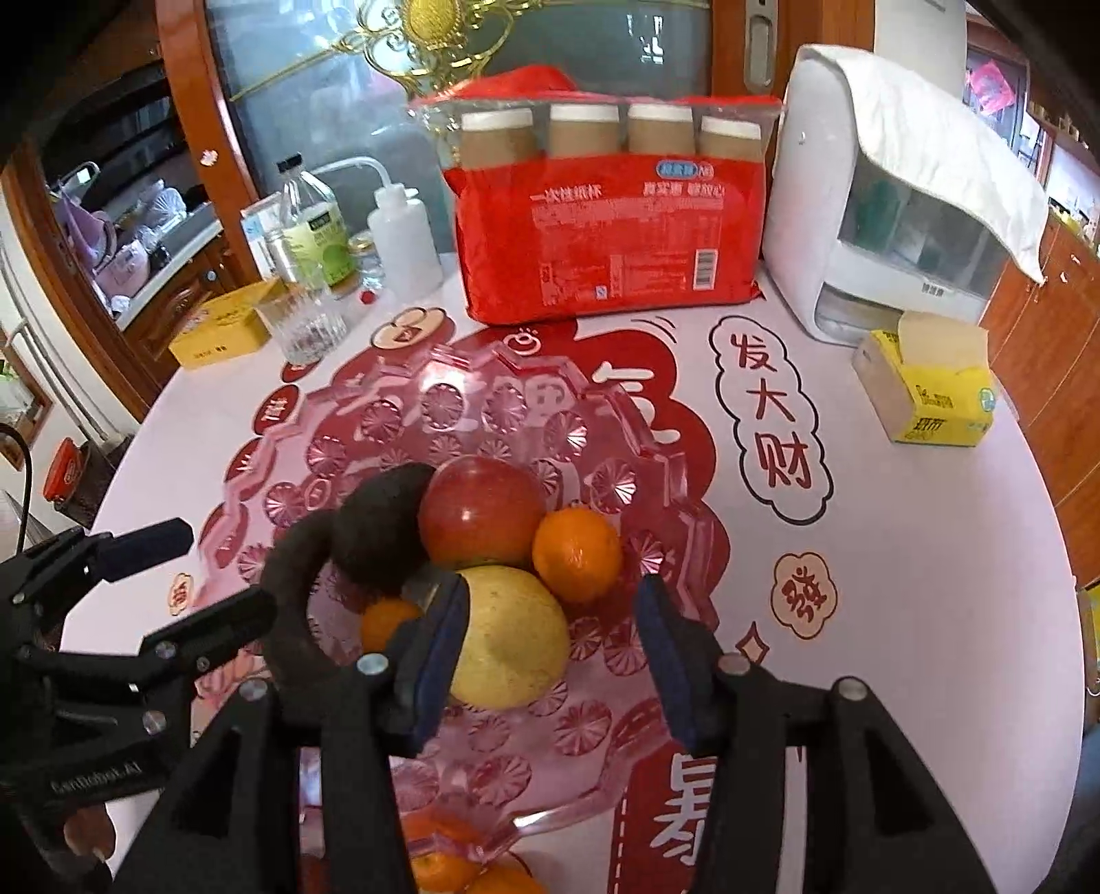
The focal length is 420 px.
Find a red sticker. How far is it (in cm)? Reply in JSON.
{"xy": [280, 401], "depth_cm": 34.8}
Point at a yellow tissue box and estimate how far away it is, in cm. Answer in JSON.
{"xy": [227, 327], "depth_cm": 37.5}
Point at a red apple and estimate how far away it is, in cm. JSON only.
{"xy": [482, 507], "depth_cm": 19.7}
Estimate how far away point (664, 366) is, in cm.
32.9
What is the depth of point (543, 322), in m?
0.37
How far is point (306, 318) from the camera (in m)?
0.34
